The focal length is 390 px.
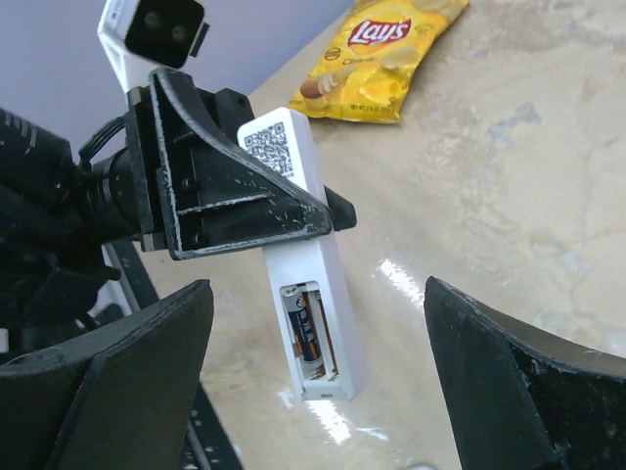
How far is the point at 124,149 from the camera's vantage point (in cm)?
23.5

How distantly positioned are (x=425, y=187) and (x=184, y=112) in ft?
0.951

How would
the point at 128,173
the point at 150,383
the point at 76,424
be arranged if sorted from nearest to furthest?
the point at 76,424 → the point at 150,383 → the point at 128,173

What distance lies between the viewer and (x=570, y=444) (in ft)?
0.211

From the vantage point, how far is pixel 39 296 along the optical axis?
0.252 metres

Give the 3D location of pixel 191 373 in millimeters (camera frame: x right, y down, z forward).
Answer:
(-42, 43, 124)

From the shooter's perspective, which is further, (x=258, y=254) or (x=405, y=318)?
(x=258, y=254)

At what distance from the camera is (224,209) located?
199 mm

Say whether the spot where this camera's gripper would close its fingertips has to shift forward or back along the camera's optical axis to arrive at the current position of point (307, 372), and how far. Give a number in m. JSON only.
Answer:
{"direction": "forward", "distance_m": 0.047}

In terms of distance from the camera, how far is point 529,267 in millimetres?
342

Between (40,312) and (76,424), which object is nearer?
(76,424)

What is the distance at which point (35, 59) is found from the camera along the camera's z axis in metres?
0.450

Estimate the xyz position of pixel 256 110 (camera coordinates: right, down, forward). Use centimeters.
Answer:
(-9.6, -19.6, 57.6)

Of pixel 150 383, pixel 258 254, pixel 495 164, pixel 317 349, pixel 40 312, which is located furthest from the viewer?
pixel 258 254

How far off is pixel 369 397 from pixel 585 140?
1.063ft

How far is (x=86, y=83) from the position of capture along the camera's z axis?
0.493m

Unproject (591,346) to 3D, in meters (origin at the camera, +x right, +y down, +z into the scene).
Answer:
(0.214, 0.083, 0.301)

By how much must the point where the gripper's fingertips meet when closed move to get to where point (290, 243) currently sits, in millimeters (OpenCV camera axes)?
(-13, -17, 43)

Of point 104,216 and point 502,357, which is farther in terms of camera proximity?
point 104,216

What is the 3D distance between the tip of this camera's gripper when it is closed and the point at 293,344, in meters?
0.060

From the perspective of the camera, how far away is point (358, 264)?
405mm

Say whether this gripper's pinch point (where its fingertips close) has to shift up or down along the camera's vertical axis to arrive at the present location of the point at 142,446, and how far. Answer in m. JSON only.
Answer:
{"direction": "down", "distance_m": 0.031}

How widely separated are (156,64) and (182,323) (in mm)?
175

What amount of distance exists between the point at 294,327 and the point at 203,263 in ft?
1.043

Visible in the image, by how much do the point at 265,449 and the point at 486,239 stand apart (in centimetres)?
28.8

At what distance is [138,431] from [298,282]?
11.1 cm

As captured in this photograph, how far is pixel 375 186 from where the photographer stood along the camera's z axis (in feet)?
1.444
